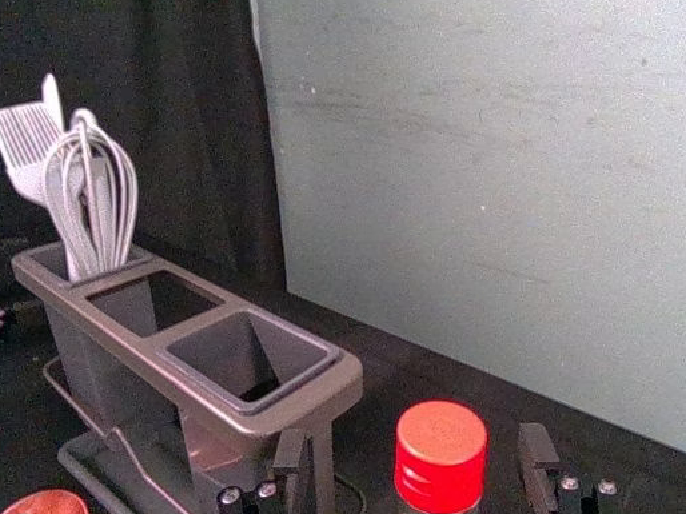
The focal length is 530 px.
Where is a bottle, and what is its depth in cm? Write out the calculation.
Pixel: (441, 438)
Endpoints: (394, 475), (482, 480)
Span in pixels = √((482 − 394)² + (480 − 475)²) = 88 px
Physical span ≈ 2.9 cm
Distance from the camera = focal length × physical span / span in pixels = 530 × 2.9 / 88 = 17.5 cm
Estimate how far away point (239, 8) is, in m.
0.886
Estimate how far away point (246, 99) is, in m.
0.938
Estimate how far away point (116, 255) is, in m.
0.299
